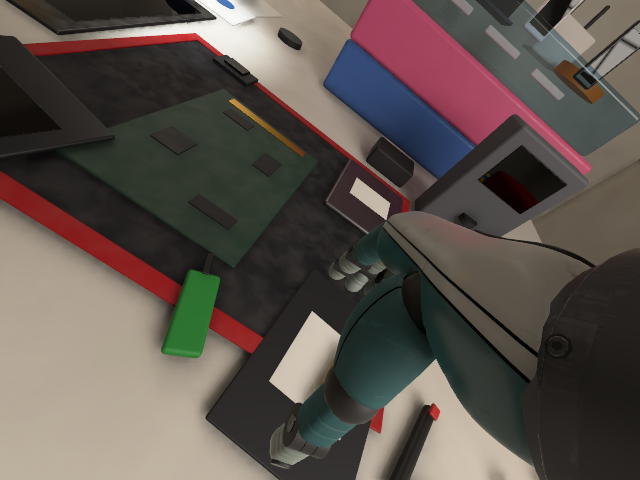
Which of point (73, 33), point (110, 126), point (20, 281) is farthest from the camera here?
point (73, 33)

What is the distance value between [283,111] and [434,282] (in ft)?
2.443

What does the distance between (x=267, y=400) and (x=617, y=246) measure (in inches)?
112.82

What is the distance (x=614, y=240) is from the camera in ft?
6.829

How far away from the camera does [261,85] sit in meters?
0.729

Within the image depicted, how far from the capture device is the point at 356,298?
1.553ft

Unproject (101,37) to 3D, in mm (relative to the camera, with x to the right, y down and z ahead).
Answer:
(-420, -389, 525)

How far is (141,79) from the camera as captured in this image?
505mm

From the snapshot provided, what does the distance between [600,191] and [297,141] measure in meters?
3.109

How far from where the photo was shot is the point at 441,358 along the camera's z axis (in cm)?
7.0

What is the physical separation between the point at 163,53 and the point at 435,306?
759mm

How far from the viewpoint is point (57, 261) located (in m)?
0.289

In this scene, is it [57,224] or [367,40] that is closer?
[57,224]

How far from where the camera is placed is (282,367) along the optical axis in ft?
1.098

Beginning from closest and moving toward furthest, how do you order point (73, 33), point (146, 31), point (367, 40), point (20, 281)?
point (20, 281) → point (73, 33) → point (146, 31) → point (367, 40)

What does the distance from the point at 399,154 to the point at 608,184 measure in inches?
109.96

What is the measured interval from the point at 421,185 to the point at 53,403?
98.4cm

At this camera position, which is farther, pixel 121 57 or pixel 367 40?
pixel 367 40

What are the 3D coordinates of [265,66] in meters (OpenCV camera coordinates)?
(-0.168, -0.534, 0.840)

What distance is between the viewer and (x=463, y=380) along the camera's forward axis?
2.45 inches

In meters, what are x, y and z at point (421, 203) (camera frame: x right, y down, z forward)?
(0.291, -0.105, 0.783)

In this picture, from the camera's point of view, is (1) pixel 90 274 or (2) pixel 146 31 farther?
(2) pixel 146 31

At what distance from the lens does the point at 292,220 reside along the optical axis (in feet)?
1.644
